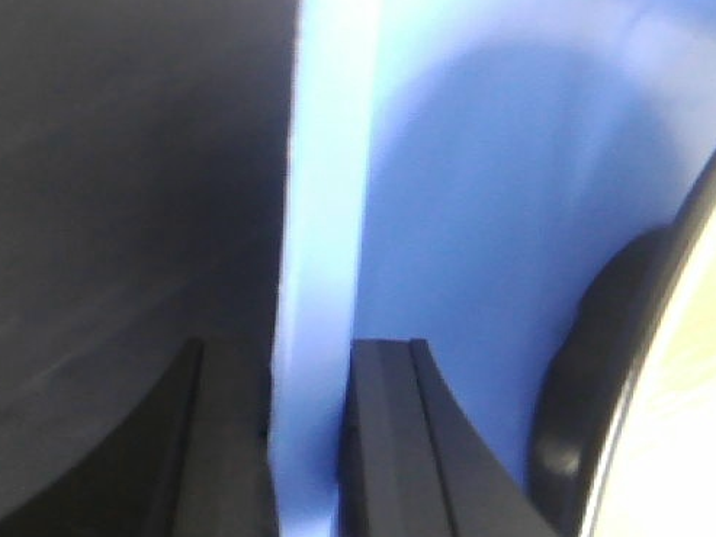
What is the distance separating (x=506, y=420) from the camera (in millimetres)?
199

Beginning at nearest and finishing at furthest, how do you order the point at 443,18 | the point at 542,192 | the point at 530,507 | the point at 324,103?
the point at 530,507
the point at 324,103
the point at 443,18
the point at 542,192

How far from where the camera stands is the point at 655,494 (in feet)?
0.669

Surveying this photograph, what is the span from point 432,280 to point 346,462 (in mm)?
104

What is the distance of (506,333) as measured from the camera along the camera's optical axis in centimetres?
20.2

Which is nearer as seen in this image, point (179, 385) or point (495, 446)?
point (179, 385)

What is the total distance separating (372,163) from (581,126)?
6.1cm

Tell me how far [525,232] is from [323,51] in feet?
0.370

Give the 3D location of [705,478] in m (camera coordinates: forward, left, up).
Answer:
(0.210, -0.094, -0.056)

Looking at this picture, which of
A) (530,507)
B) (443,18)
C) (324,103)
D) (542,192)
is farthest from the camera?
(542,192)

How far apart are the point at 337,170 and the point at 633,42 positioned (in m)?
0.134

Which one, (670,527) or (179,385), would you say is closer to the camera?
(179,385)

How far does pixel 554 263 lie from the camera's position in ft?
0.673

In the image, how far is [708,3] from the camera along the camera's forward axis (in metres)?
0.204

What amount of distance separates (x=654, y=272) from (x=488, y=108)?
9.0 cm

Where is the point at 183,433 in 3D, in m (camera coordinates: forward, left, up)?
(0.086, 0.021, -0.019)

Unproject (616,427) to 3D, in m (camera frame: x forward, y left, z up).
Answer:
(0.110, -0.037, -0.023)

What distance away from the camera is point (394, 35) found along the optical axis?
175mm

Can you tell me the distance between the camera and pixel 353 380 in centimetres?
10.1

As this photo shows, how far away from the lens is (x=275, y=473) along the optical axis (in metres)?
0.101

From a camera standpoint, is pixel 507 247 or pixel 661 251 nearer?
pixel 661 251

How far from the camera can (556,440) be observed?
0.560ft

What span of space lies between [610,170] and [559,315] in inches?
1.69
